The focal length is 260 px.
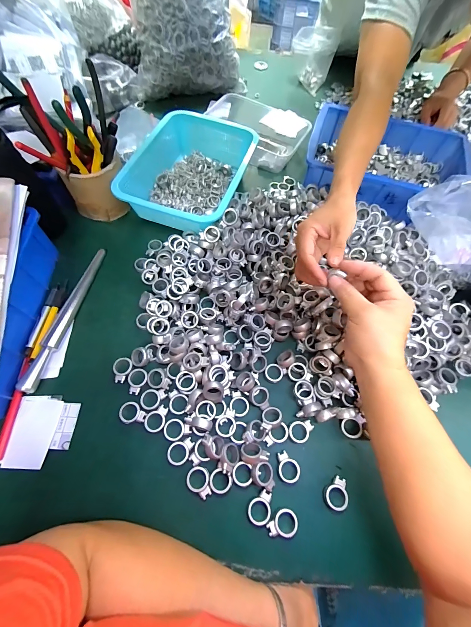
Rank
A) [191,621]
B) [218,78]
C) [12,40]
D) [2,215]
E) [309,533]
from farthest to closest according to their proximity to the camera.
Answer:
[218,78] → [12,40] → [2,215] → [309,533] → [191,621]

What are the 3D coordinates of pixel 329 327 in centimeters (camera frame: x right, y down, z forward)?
(13.1, 2.0, 36.6)

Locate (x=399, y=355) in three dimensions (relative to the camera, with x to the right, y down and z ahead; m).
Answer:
(0.157, 0.040, 0.250)

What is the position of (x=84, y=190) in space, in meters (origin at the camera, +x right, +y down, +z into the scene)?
(-0.254, -0.208, 0.440)

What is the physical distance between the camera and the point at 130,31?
616 millimetres

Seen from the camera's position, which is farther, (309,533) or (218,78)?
(218,78)

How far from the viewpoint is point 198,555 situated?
0.874 ft

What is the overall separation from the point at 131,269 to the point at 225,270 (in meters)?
0.166

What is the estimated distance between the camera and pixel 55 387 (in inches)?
14.31

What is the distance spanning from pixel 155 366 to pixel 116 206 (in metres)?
0.302

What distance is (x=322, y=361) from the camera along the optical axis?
1.194ft

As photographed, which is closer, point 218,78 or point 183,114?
point 183,114

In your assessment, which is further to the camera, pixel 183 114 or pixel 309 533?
pixel 183 114

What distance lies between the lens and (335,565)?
0.287 metres

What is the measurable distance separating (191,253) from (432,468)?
0.393 m

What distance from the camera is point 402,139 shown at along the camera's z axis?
1.830ft

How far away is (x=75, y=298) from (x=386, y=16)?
65.5cm

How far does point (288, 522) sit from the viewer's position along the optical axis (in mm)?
295

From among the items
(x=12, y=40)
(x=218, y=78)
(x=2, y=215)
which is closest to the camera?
(x=2, y=215)

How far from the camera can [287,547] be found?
0.945 ft

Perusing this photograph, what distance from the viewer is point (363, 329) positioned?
0.847ft

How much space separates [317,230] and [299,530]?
1.132 ft

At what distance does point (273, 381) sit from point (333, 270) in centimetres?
17.0
